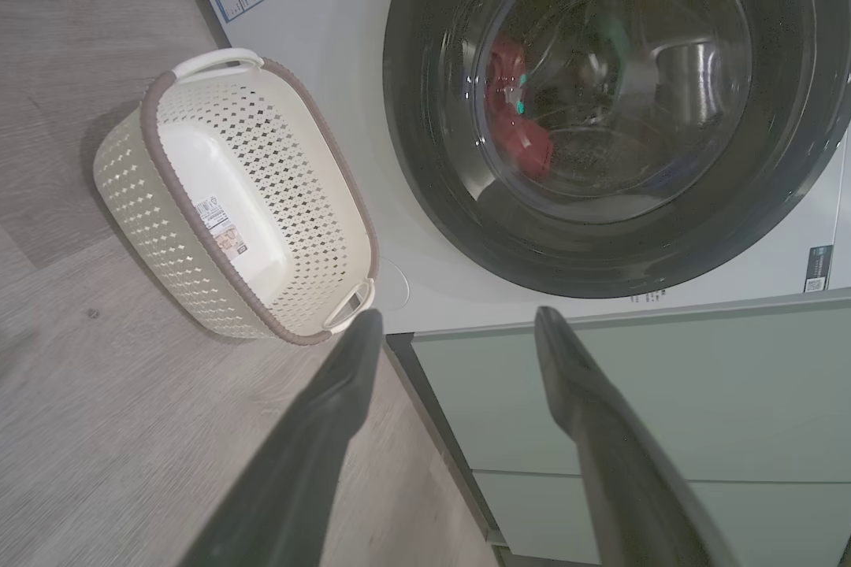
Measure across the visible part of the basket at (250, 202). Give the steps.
Physical size ≈ 27.0 cm
Edge pixels: (143, 259), (339, 155)
Size in the image = √((339 - 143)² + (259 - 155)²) = 222 px
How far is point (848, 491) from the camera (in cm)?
71.2
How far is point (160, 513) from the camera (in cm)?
41.6
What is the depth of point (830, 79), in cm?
36.6
